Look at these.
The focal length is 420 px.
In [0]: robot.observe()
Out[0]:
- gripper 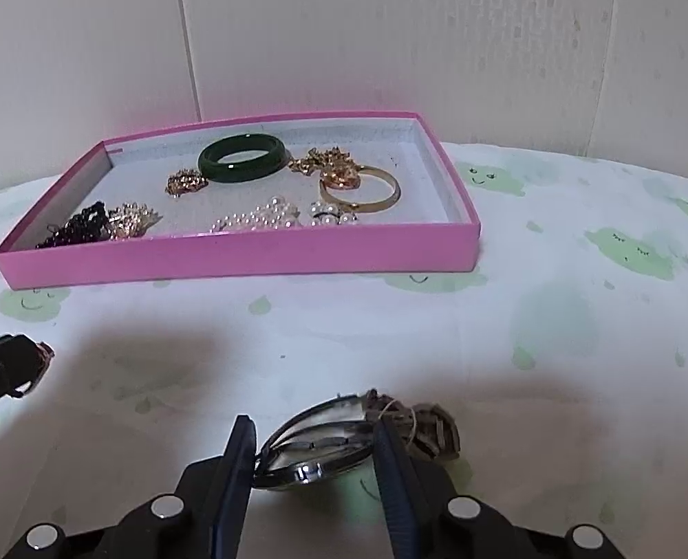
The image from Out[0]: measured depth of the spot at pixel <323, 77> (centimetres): 34.3
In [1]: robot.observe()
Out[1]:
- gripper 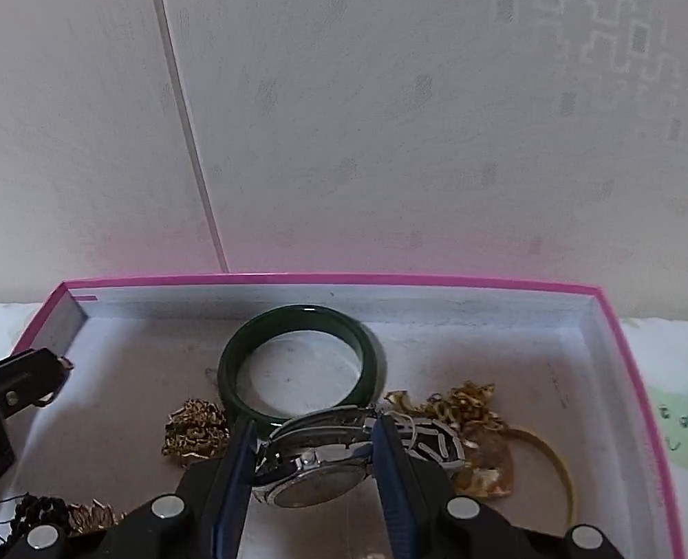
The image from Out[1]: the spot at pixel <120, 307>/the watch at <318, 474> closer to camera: watch at <318, 474>
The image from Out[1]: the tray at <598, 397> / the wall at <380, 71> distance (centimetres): 16.7
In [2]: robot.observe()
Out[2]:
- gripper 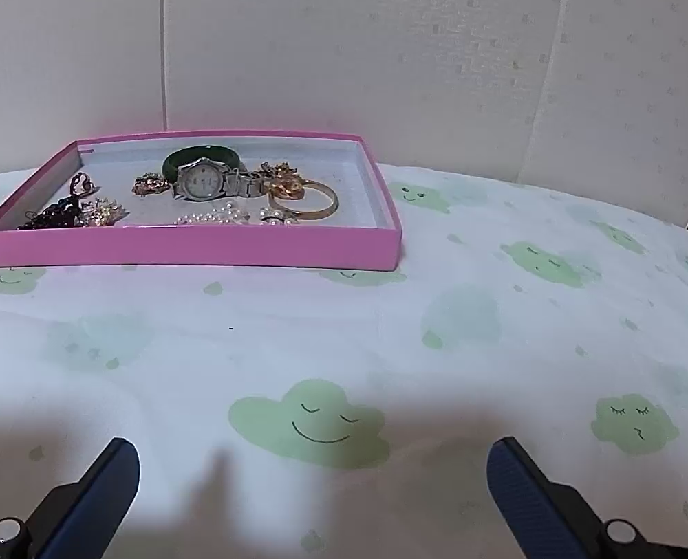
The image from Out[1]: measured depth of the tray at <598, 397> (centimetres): 16.4
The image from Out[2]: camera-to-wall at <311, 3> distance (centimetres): 33.0
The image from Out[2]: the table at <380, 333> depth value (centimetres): 22.2
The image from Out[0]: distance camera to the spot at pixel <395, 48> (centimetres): 32.6
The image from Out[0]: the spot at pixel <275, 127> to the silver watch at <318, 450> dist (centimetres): 30.5
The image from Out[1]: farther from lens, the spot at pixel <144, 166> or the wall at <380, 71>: spot at pixel <144, 166>
